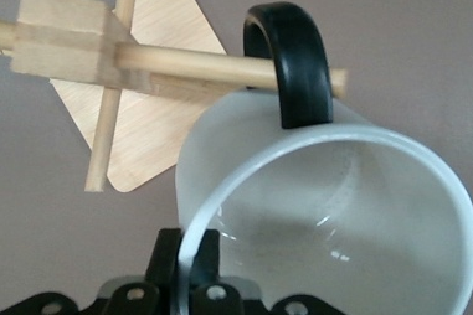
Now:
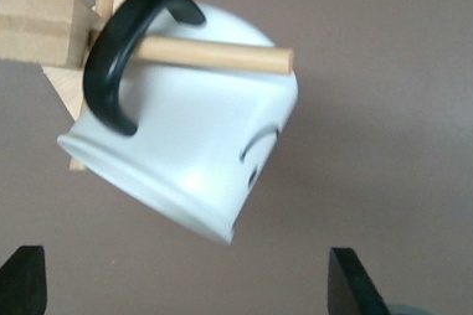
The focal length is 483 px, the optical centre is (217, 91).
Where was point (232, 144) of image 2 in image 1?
moved
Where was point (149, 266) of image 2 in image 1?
hidden
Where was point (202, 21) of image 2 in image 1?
moved
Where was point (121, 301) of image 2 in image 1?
out of view
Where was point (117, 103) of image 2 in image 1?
moved
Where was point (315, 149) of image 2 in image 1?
hidden
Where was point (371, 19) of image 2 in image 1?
[390, 33]
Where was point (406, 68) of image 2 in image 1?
[425, 85]
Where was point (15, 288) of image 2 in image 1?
on the gripper
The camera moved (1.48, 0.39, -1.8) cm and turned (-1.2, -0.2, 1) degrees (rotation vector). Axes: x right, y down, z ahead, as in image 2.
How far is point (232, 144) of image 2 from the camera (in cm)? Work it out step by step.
In image 1: it moved, so can't triangulate
Depth by eye ≈ 20.4 cm
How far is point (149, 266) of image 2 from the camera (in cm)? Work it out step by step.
In image 1: hidden, so can't triangulate
Depth by eye ≈ 49.6 cm
